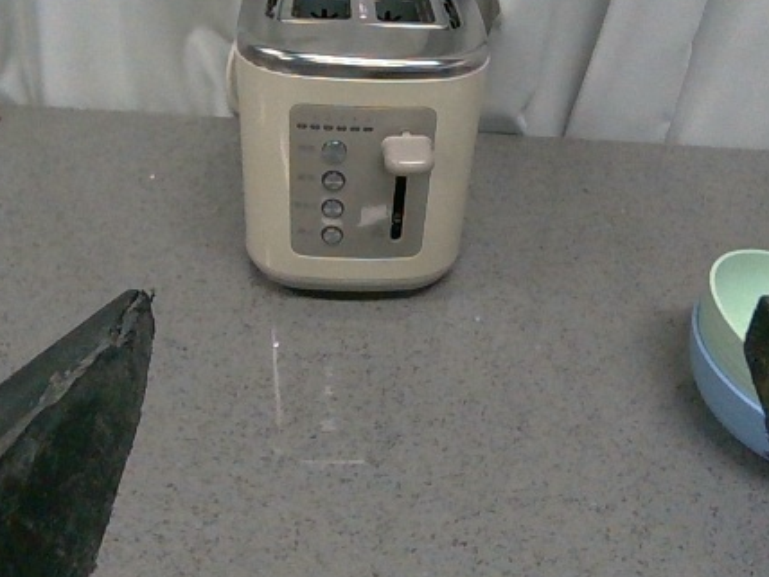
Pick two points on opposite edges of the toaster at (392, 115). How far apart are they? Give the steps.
True span ≈ 14.7 cm
Endpoints: (234, 108), (478, 120)
Span in pixels = √((478 - 234)² + (120 - 108)²) = 244 px
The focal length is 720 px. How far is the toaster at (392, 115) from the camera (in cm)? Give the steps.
Depth = focal length × true span / span in pixels = 720 × 14.7 / 244 = 43.4 cm
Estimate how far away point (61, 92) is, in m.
0.704
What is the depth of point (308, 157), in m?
0.421
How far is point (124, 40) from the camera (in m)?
0.666
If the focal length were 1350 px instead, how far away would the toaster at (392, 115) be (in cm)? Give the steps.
Depth = focal length × true span / span in pixels = 1350 × 14.7 / 244 = 81.3 cm
